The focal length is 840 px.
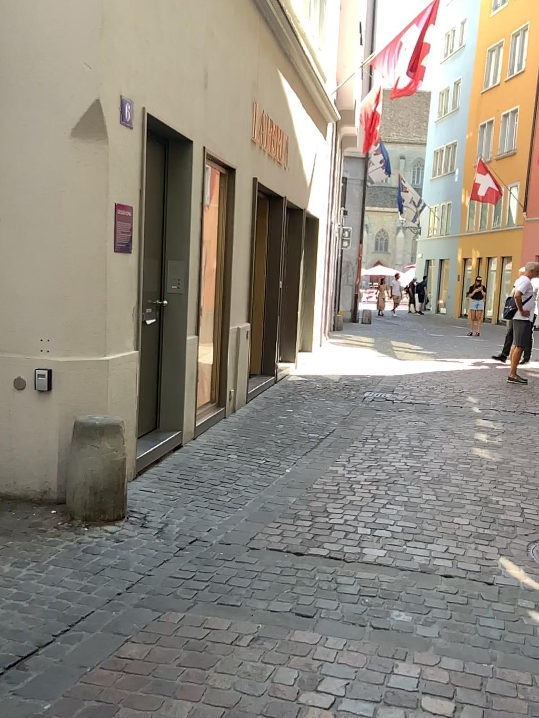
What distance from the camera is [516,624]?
3.45 m

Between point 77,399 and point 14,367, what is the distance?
0.39m

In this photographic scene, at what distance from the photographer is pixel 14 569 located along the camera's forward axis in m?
3.78

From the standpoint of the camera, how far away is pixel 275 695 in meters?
2.76

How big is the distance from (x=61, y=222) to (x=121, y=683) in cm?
273

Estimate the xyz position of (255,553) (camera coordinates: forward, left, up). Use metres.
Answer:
(4.21, 0.07, -0.97)

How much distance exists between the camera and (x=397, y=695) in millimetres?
2794

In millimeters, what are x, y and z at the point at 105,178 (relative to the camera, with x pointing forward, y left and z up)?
(4755, 913, 1004)

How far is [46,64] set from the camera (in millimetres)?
4631

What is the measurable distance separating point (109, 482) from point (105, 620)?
1.30 meters

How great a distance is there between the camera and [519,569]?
413 centimetres

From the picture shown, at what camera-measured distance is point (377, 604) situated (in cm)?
359

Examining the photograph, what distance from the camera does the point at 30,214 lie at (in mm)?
4736

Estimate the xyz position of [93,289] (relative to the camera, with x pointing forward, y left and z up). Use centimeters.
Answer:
(480, 99, 39)

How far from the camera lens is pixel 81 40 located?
458 centimetres
